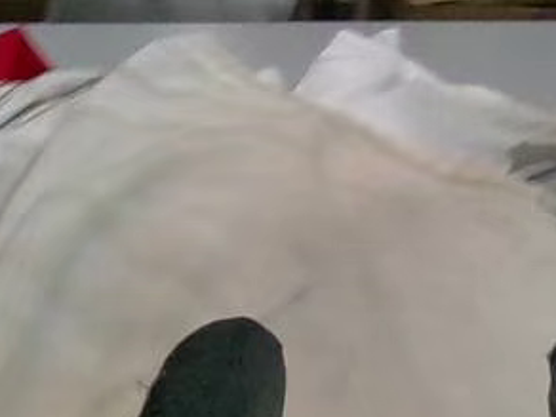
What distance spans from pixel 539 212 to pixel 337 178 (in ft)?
0.291

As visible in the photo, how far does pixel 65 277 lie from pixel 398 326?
95 millimetres

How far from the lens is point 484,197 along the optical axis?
325 millimetres

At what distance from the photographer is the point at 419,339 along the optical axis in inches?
8.87

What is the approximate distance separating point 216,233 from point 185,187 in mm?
24

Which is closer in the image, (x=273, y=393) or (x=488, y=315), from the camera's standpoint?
(x=273, y=393)

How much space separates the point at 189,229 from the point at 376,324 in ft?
0.208

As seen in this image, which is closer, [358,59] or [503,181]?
[503,181]

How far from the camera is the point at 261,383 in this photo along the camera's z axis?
85 mm

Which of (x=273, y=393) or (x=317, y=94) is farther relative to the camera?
(x=317, y=94)

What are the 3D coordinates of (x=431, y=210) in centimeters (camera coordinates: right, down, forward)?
(6.0, 0.1, 30.3)

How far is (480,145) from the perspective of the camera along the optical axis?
1.458ft

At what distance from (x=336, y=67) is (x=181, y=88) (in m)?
0.226

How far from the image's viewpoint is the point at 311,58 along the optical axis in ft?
1.909

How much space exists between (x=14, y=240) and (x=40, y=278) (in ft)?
0.058

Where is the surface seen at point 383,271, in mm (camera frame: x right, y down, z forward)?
(35, 21, 254)

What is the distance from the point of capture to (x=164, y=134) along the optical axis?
0.937ft

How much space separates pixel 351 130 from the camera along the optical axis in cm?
35.2

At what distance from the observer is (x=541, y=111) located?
49.2cm

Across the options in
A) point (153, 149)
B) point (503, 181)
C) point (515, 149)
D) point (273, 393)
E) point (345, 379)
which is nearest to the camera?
point (273, 393)

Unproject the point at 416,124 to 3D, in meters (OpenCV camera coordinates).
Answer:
(0.083, -0.050, 0.468)

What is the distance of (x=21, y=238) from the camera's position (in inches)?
8.78

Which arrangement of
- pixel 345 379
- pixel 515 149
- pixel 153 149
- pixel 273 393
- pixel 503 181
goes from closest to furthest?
pixel 273 393 → pixel 345 379 → pixel 153 149 → pixel 503 181 → pixel 515 149
